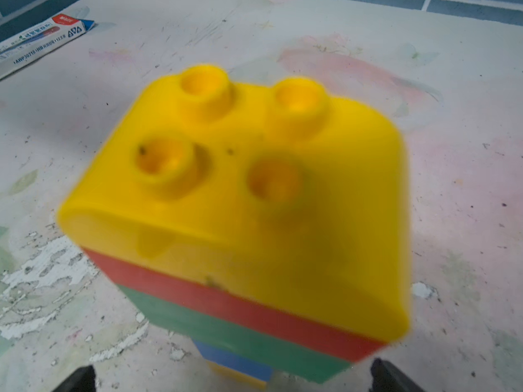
Aligning with the yellow brick at [187, 197]. Lateral correction? Vertical correction (cm)? Format: JSON Use signs: + is right and down.
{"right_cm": -1, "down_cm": -7}

Distance of the yellow brick at [187, 197] from the lens (cm)? Format: JSON
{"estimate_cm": 5}

